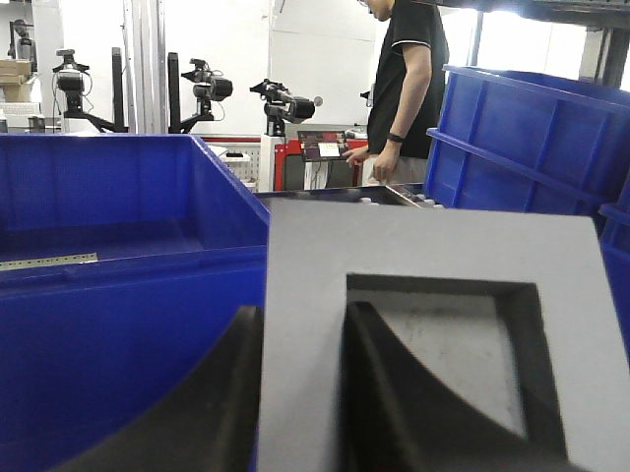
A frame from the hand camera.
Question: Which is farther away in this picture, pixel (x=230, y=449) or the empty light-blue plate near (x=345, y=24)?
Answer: not visible

